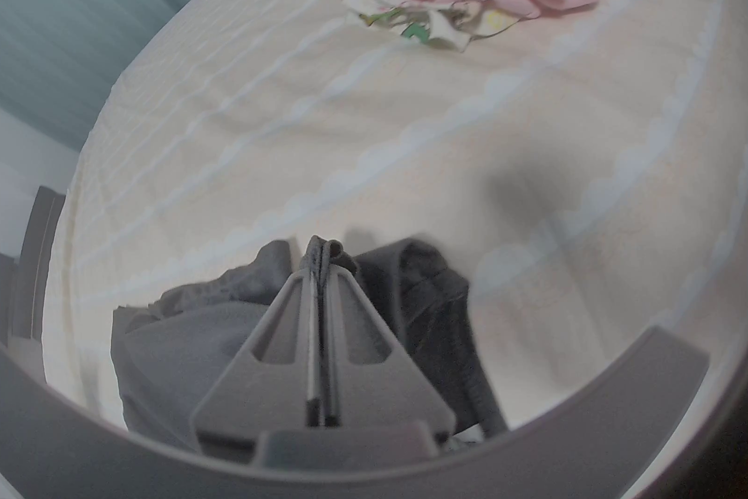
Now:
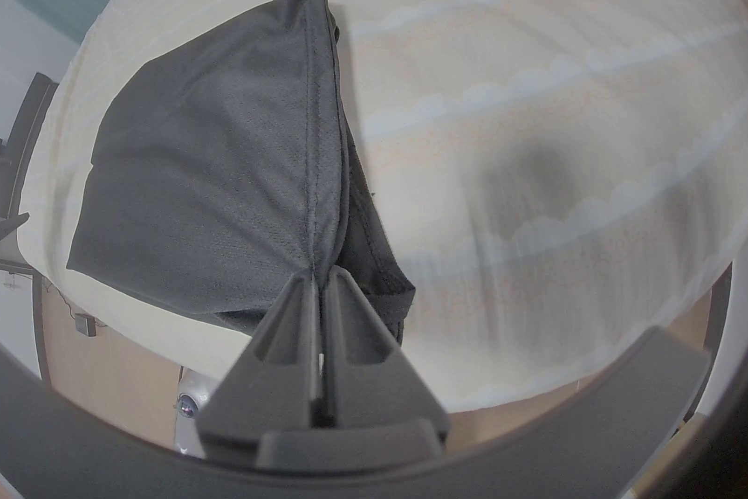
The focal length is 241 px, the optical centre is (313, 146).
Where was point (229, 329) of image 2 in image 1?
out of view
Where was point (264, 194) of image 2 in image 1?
out of view
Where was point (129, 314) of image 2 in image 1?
out of view
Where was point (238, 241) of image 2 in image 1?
out of view
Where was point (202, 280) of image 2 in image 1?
out of view
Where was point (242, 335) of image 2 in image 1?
out of view
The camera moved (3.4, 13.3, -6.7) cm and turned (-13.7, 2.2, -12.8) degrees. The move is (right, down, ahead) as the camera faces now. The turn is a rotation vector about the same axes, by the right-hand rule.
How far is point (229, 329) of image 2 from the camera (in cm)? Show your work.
Same point in image 1: out of view, so can't triangulate
Depth ≈ 11.3 cm
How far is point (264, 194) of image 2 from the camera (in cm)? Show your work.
Same point in image 1: out of view, so can't triangulate
Depth ≈ 12.6 cm
